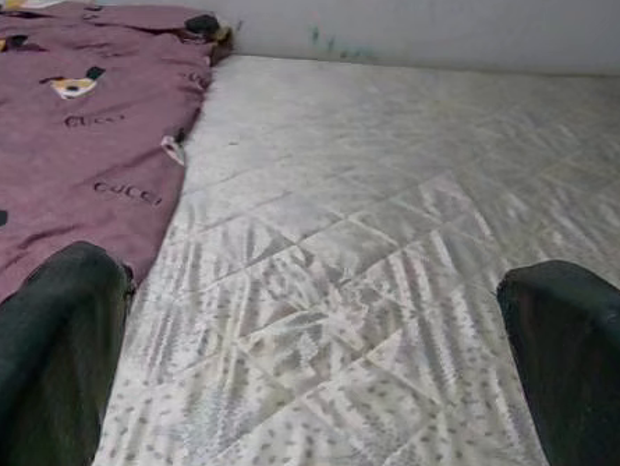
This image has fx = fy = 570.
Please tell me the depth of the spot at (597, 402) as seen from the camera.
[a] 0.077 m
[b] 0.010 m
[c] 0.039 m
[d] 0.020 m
[a] 0.077 m
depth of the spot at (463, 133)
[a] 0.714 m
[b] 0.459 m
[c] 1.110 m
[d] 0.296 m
[c] 1.110 m
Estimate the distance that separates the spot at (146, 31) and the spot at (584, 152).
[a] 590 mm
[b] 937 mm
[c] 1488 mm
[b] 937 mm
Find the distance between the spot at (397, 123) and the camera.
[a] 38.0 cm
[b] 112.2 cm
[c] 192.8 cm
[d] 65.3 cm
[b] 112.2 cm
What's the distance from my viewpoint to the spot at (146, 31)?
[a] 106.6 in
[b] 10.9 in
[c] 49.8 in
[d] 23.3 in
[c] 49.8 in
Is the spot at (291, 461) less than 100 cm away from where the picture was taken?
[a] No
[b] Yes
[b] Yes
